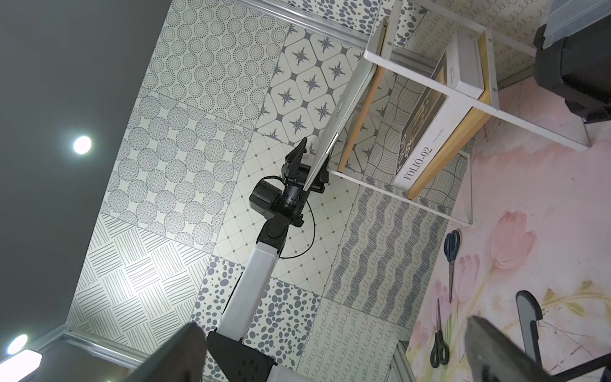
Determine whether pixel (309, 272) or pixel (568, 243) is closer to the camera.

Pixel (568, 243).

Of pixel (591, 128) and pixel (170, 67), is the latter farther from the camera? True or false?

True.

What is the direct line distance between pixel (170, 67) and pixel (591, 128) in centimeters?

95.6cm.

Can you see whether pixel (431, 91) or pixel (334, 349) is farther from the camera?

Pixel (334, 349).

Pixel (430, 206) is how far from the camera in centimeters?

78.5cm.

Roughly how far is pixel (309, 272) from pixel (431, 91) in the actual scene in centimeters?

55.6cm.

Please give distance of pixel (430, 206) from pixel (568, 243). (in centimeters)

41.6cm.

